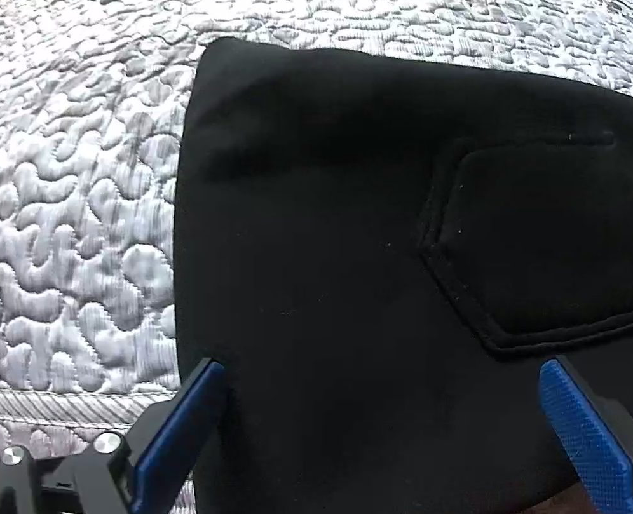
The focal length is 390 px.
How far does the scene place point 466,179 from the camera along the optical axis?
14.1 centimetres

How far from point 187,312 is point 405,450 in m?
0.086

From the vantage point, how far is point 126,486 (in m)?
0.065

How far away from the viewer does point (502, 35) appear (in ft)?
0.827

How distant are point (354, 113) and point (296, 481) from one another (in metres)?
0.131

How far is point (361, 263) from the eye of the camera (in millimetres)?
135

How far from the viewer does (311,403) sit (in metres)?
0.119

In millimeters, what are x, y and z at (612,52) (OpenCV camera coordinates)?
(276, -201, 256)

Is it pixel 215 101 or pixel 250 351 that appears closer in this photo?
pixel 250 351

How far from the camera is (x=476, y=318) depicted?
128 mm

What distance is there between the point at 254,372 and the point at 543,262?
0.374 feet

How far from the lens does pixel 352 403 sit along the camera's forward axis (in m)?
0.118

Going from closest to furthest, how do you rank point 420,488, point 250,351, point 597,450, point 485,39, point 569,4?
point 597,450 → point 420,488 → point 250,351 → point 485,39 → point 569,4

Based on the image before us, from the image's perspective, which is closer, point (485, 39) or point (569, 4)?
point (485, 39)

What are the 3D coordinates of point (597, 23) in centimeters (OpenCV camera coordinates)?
(28.6, -25.2, 27.7)

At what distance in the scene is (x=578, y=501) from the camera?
0.128 metres

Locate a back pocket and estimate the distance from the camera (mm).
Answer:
(543, 248), 133 mm

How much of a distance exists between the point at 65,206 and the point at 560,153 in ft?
0.820

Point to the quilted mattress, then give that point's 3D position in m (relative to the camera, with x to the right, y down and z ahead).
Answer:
(66, 171), at (-0.150, -0.047, 0.192)

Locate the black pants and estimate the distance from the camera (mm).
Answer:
[358,222], 140 mm
